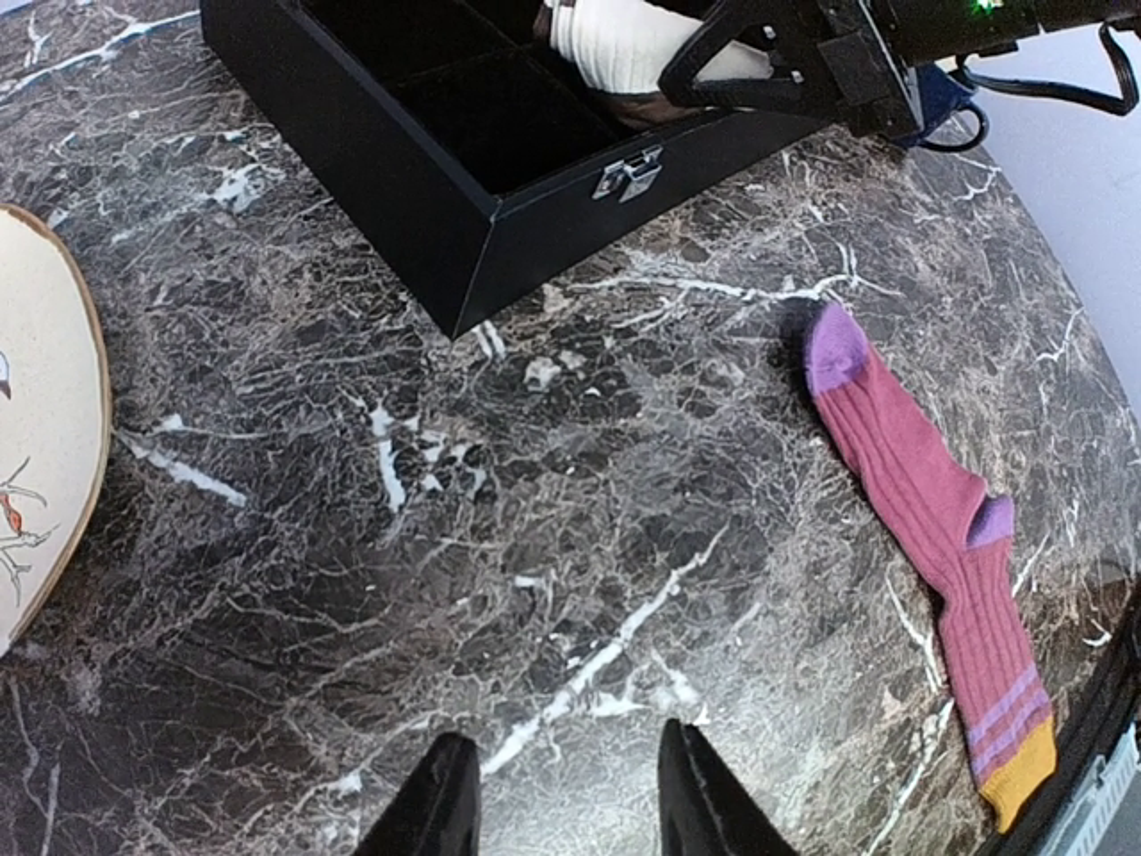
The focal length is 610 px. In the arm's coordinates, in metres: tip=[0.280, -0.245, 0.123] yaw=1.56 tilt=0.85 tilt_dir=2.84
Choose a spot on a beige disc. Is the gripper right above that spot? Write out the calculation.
Beige disc: at (54, 357)
Going straight down, the gripper lands at: (460, 708)
Offset right in the picture ≈ -0.160 m
Offset up in the picture ≈ 0.105 m
Picture right, in the arm's axes = (cos(yaw), sin(yaw)) = (cos(1.56), sin(1.56)) = (0.011, 1.000)
Picture up, in the arm's axes = (-sin(yaw), cos(yaw)) = (-1.000, 0.011)
Move = offset right × picture right + offset up × picture up = -0.160 × (0.011, 1.000) + 0.105 × (-1.000, 0.011) = (-0.107, -0.159) m
Target = tip + move = (0.280, -0.245) + (-0.107, -0.159) = (0.173, -0.404) m
Distance to move = √((-0.107)² + (-0.159)²) = 0.192 m
Lined up (within 0.02 m)? 0.192 ≥ 0.02, so no
